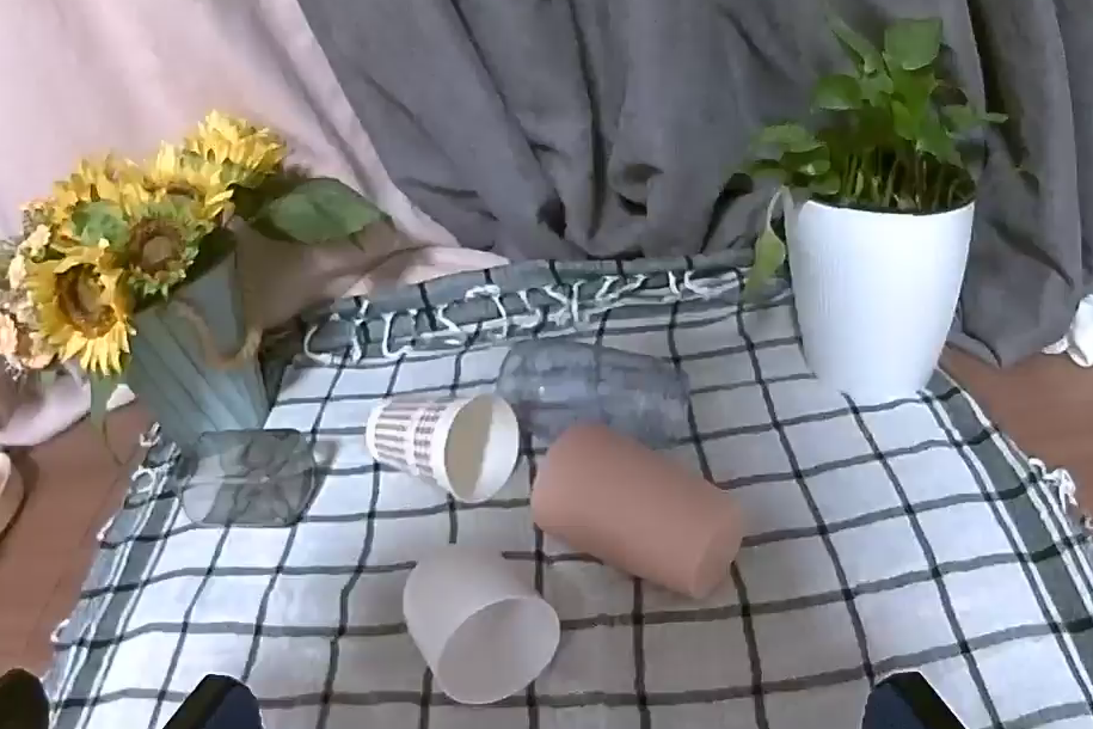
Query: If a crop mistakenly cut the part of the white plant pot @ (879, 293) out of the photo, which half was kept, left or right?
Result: left
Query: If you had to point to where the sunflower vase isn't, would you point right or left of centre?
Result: right
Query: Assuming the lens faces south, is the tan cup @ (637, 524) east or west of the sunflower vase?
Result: west
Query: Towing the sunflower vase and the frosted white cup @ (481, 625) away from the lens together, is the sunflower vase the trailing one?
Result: no
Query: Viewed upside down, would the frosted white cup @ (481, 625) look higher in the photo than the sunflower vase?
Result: yes
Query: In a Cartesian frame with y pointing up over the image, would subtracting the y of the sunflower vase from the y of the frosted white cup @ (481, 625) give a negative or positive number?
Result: negative
